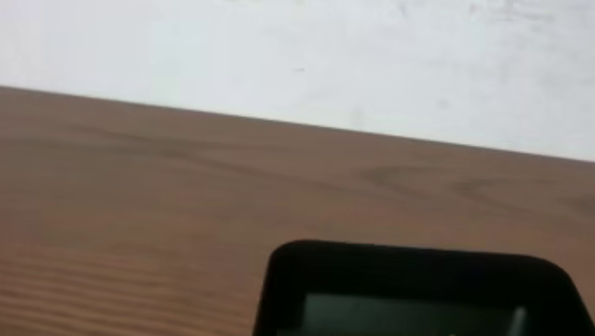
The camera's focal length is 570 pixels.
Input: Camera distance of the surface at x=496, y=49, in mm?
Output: It's about 543 millimeters away.
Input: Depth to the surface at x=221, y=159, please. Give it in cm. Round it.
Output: Around 55 centimeters.
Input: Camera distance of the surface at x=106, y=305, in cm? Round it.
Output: I'd say 36 centimeters.
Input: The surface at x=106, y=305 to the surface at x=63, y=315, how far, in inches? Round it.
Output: Around 1 inch.
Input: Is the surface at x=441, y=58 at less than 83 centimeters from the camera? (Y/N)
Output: Y
